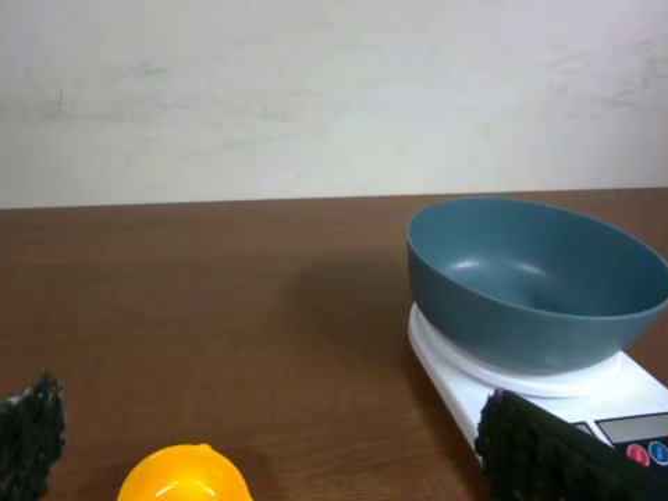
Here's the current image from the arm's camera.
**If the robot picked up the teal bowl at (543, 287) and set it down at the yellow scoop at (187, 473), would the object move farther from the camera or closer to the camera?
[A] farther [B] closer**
[B]

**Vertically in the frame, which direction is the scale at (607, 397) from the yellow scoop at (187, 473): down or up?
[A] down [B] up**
[B]

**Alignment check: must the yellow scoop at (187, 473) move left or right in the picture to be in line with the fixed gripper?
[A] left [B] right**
[B]

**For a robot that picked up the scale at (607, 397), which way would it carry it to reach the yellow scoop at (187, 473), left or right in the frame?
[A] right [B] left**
[B]

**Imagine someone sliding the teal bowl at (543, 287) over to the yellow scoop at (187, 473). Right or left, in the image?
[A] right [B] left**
[B]

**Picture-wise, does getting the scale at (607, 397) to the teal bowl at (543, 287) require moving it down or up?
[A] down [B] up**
[B]

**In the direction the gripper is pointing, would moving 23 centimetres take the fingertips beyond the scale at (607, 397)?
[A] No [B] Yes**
[B]

